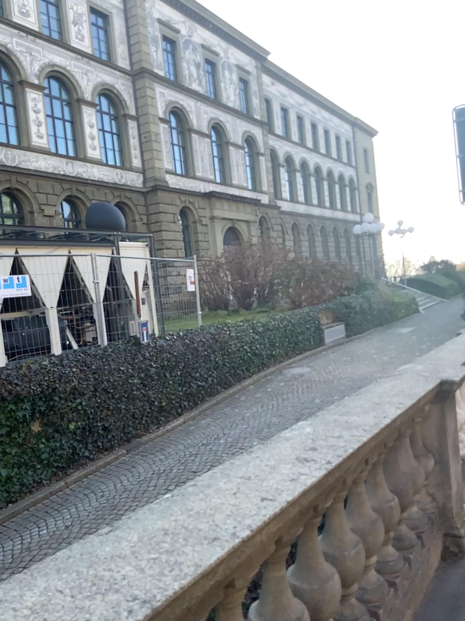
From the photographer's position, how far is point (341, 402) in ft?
7.64

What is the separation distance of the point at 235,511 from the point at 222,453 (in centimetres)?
46

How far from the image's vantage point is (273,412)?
2248 millimetres

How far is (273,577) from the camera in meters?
1.55

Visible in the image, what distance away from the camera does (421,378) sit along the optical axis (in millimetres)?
2789

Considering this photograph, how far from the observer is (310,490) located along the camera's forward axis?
54.2 inches

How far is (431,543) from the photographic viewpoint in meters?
2.76

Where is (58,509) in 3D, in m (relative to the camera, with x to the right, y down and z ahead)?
(-0.43, 0.52, 1.28)

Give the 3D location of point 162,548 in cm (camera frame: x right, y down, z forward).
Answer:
(-14, 49, 103)

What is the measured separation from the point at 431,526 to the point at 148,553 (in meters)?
2.51

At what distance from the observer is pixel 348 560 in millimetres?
1919

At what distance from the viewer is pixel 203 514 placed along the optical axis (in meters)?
1.18

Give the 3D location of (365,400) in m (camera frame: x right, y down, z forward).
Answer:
(0.62, 0.44, 2.34)

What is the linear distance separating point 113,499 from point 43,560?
0.31 metres

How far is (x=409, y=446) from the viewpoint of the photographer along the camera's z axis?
107 inches
